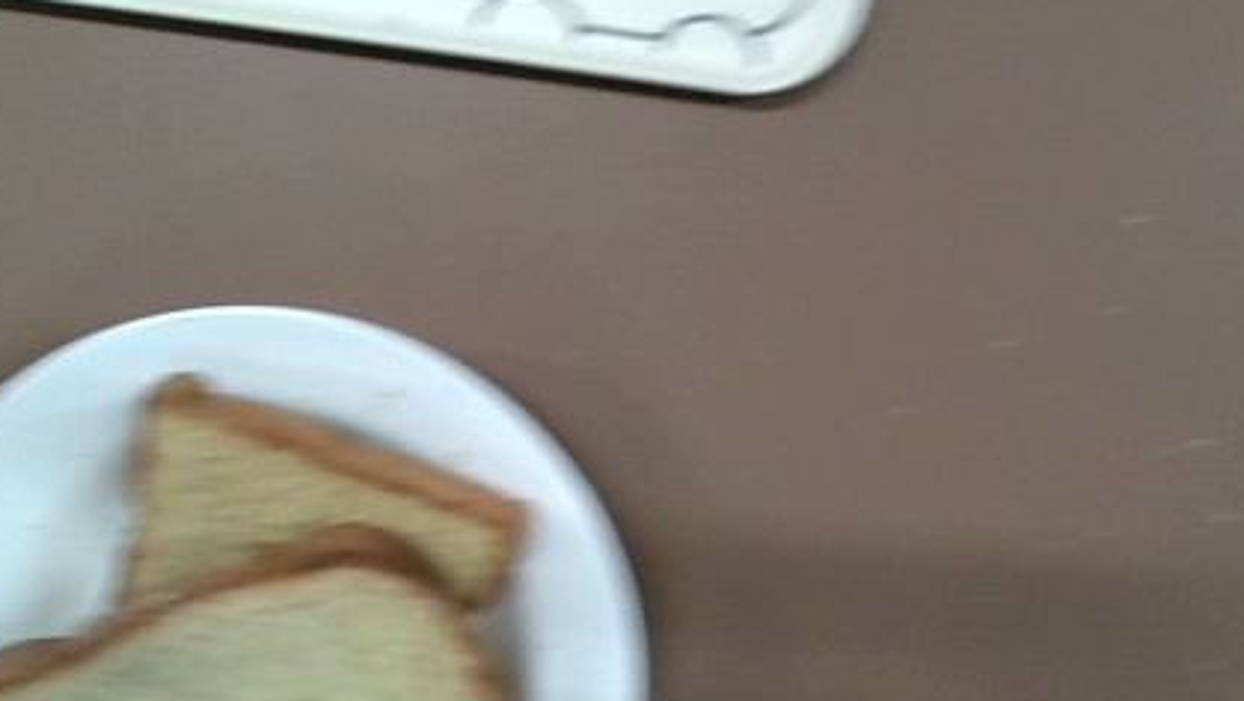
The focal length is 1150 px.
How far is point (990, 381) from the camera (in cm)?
37.3
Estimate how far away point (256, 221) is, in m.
0.365
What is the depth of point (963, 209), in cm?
36.7
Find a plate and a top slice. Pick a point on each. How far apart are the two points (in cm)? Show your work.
Plate: at (10, 527), depth ≈ 34.9 cm
Top slice: at (236, 476), depth ≈ 33.9 cm
Difference in the image plane ≈ 7.6 cm
Depth difference = 34.9 − 33.9 = 1.0 cm
Distance = √(difference in the image plane² + depth difference²) = √(7.6² + 1.0²) = 7.7 cm
